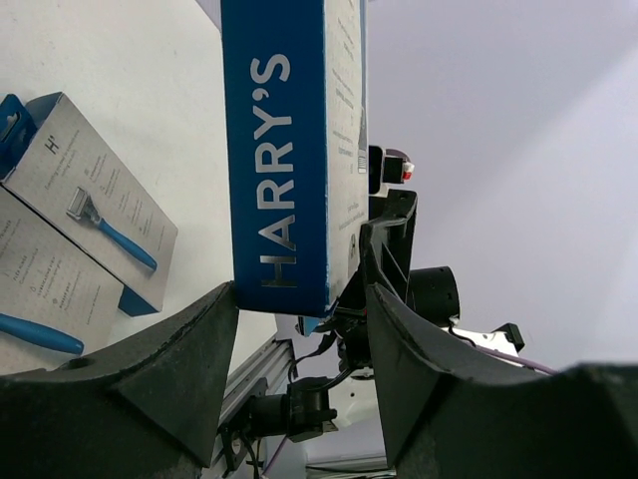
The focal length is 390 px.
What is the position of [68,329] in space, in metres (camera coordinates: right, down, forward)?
(-0.180, 0.062, 0.281)

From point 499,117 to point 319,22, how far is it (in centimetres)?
86.6

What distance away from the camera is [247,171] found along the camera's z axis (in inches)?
4.98

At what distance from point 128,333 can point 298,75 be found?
359mm

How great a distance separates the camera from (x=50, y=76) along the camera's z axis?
0.36 m

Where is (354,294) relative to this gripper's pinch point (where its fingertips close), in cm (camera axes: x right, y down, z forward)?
(3.1, 1.8, 12.2)

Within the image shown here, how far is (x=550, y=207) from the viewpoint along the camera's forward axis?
846mm

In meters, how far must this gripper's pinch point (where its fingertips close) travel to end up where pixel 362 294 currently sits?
0.13

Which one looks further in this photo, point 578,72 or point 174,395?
point 578,72

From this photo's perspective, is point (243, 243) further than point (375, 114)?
No

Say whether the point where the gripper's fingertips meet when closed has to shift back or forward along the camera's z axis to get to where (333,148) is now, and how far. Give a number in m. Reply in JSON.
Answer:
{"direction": "back", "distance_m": 0.020}

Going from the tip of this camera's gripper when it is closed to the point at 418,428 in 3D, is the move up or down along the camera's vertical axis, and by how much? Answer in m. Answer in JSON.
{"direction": "down", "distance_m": 0.019}

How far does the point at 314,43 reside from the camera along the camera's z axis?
4.62 inches

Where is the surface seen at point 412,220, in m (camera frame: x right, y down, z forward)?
(0.070, -0.018, 0.288)

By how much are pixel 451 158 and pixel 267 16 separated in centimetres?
82.8

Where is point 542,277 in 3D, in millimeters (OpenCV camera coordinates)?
(498, 75, 858)

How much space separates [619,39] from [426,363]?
41.54 inches

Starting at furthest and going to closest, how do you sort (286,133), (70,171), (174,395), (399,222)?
(70,171) > (399,222) > (286,133) > (174,395)

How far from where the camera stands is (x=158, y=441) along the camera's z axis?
7.5 centimetres

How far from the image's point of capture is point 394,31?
0.89 metres

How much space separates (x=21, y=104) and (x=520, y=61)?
91.1cm

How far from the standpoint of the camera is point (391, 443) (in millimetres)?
102

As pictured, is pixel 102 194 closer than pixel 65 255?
No

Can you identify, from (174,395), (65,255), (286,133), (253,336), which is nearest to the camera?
(174,395)

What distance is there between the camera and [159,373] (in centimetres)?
7.5

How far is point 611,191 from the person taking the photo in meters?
0.83

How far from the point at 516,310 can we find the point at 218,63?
2.779 ft
